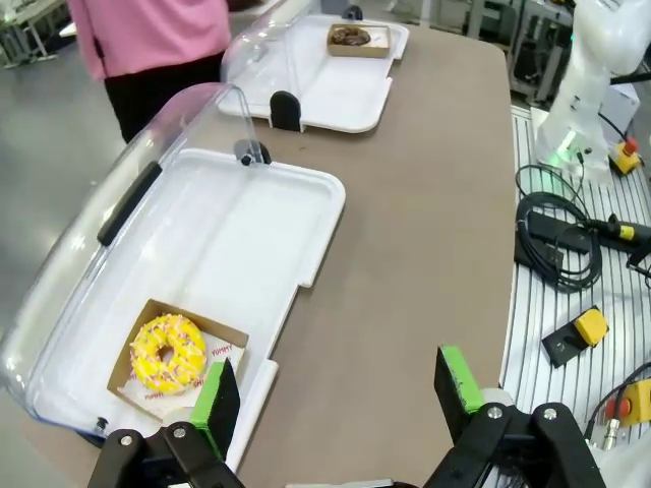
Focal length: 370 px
The spot at (263, 294) is at a depth of 449 mm.
In camera coordinates, the spot at (349, 369) has a depth of 404 mm.
In the depth comparison of the spot at (50, 119) and the spot at (318, 200), the closer one is the spot at (318, 200).
The distance from the camera to the spot at (281, 205) comes out to 521 mm.
From the viewpoint of this photo, the spot at (184, 128) is 353 mm away.
Looking through the camera, the spot at (355, 77) is about 703 mm away.
